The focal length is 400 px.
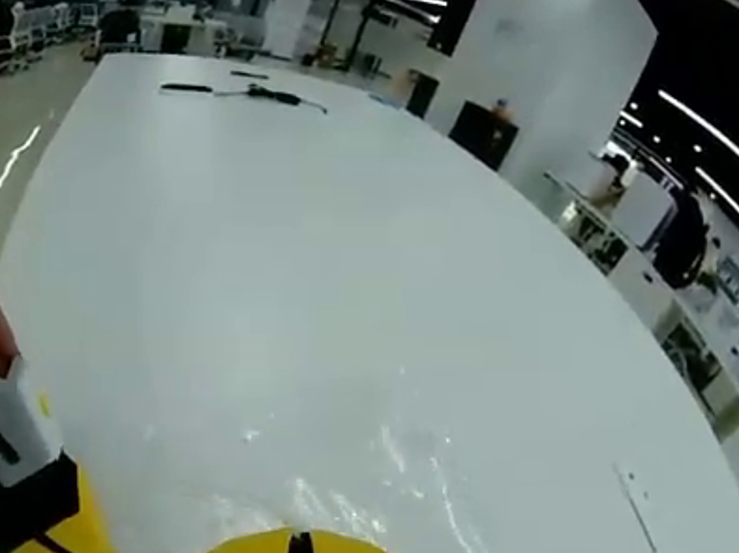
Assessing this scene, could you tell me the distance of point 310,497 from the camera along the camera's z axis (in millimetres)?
209

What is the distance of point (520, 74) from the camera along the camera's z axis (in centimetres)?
199.6

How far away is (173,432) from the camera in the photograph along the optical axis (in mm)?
202

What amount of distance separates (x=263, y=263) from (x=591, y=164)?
7.282 ft

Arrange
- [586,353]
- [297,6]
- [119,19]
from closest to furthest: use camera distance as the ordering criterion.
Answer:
[586,353]
[119,19]
[297,6]

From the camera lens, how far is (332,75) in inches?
189.53

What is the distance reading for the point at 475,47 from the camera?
2.142 meters

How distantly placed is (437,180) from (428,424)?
0.639 meters

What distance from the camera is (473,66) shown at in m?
2.176

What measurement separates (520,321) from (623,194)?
6.245ft

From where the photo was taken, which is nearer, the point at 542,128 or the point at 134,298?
the point at 134,298

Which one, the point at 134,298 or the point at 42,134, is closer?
the point at 134,298

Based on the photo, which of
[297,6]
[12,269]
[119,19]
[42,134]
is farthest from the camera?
[297,6]

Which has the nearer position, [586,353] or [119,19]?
[586,353]

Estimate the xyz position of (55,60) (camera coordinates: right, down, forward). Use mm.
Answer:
(-3611, -2919, 3174)

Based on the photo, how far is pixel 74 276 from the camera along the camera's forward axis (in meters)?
0.255

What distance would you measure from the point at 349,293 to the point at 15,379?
0.324 metres

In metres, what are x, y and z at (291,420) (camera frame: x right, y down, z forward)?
(-0.051, 0.097, 0.247)

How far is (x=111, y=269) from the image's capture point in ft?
0.918

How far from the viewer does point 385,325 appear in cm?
37.1

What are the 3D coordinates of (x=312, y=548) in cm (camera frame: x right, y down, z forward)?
(-1.3, 7.1, 8.5)

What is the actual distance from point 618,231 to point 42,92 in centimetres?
452.0

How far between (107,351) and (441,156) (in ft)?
3.301
